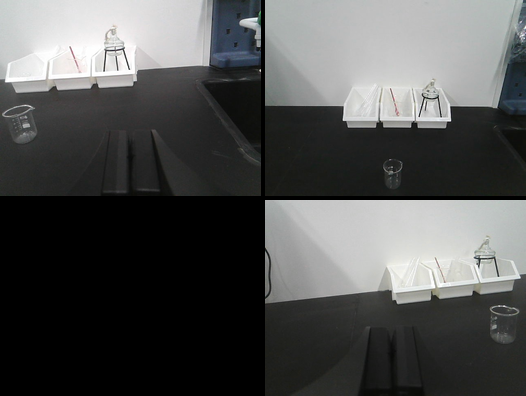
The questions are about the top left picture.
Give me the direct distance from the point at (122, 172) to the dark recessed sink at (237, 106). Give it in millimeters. 748mm
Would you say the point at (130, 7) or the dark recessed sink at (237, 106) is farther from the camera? the point at (130, 7)
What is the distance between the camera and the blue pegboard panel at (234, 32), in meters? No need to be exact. 0.82m
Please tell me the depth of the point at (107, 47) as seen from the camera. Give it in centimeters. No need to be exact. 76cm
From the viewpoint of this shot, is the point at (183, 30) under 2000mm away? yes
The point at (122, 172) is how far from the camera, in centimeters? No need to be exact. 8cm
